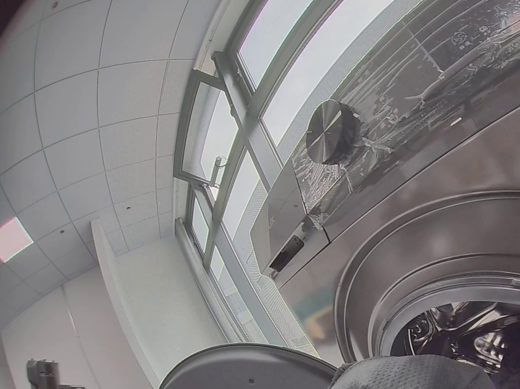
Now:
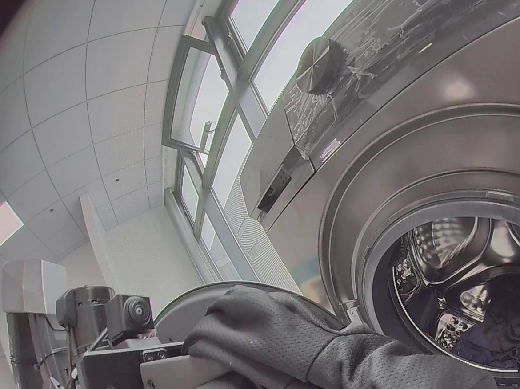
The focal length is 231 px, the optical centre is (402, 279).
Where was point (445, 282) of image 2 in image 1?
[458, 329]
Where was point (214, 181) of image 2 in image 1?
[224, 214]
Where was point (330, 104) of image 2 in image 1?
[344, 177]
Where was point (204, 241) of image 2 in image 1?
[213, 272]
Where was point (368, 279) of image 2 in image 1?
[386, 347]
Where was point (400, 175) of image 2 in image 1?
[417, 254]
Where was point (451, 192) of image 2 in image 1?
[472, 275]
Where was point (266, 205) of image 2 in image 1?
[279, 265]
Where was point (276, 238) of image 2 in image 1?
[288, 297]
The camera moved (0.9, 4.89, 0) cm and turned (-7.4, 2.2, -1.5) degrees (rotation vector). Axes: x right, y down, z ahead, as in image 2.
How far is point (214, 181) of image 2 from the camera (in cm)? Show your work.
Match in image 1: (224, 214)
Lens distortion: too large to triangulate
Depth by eye: about 193.3 cm
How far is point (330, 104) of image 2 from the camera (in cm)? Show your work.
Match in image 1: (344, 177)
Lens distortion: too large to triangulate
Depth by eye: about 18.3 cm
